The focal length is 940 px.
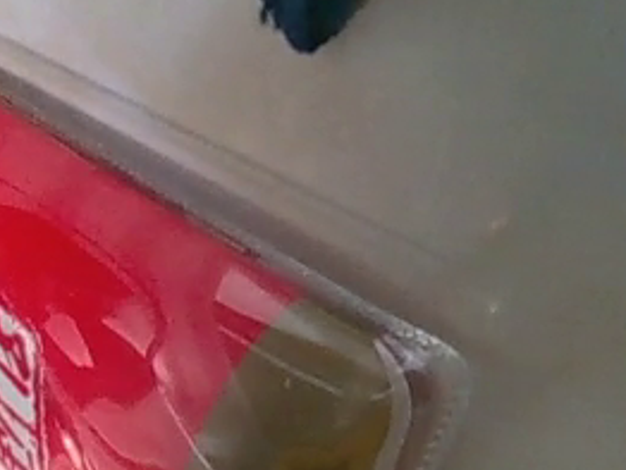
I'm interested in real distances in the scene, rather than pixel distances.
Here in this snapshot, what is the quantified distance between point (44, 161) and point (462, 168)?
0.053 meters

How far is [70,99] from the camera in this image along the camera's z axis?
0.106m

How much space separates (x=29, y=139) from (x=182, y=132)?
24 millimetres

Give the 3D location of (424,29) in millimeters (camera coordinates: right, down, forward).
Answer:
(8, -15, 73)

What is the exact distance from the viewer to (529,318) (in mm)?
75

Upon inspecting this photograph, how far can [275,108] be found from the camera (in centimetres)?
8.5

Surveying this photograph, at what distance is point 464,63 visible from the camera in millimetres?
71

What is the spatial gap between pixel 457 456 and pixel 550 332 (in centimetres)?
1.7

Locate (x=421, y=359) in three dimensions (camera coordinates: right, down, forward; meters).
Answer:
(0.009, 0.011, 0.083)

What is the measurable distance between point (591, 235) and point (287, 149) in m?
0.028

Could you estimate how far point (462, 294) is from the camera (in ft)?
0.256

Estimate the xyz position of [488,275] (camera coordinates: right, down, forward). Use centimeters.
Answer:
(1.3, 0.3, 7.6)

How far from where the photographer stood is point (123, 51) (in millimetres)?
97

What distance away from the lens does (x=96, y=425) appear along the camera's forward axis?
4.39 inches

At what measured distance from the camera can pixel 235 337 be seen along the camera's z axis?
92 millimetres

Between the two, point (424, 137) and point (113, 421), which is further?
point (113, 421)

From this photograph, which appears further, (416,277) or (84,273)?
(84,273)

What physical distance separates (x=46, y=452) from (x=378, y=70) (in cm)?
7.5

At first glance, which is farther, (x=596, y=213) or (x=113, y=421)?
(x=113, y=421)

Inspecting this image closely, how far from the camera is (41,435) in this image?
12.2cm
